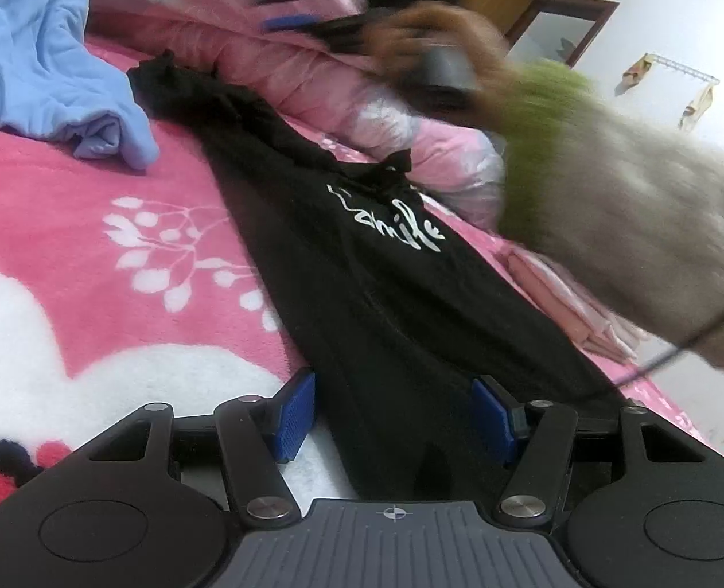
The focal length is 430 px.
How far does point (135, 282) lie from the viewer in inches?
5.58

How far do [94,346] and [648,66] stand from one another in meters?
2.327

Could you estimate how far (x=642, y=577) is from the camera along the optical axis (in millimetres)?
41

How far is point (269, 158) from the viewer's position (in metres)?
0.389

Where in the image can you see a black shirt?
(372, 272)

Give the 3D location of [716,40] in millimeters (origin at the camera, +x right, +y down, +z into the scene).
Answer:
(1633, -1192, 1219)

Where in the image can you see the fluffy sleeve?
[682,226]

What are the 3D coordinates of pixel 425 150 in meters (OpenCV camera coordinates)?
(0.121, -0.280, 0.802)

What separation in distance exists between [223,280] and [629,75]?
7.265ft

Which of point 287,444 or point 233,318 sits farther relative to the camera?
point 233,318

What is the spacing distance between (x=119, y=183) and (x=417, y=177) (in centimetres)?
73.1

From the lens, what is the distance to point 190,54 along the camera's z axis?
0.513 metres

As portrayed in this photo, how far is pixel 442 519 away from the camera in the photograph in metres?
0.062

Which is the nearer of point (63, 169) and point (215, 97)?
point (63, 169)

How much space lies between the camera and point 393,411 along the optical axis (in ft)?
0.508

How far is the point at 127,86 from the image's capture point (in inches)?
9.32

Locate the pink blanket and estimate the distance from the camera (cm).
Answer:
(80, 261), 12.9 cm

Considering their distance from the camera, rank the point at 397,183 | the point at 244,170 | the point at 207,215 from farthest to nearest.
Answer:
the point at 397,183, the point at 244,170, the point at 207,215

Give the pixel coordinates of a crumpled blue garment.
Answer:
(22, 37)

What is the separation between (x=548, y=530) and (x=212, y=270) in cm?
16.5

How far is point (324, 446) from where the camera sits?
0.130 m
